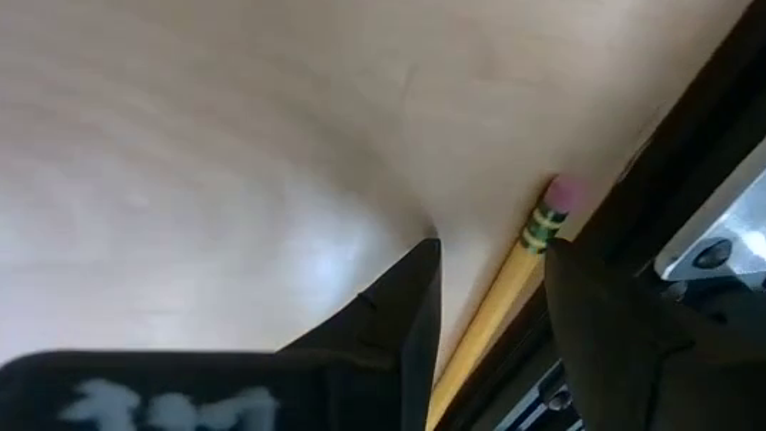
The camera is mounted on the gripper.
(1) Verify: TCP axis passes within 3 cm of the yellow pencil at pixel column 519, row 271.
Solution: Yes.
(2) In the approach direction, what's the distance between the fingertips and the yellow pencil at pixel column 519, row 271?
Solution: 7 mm.
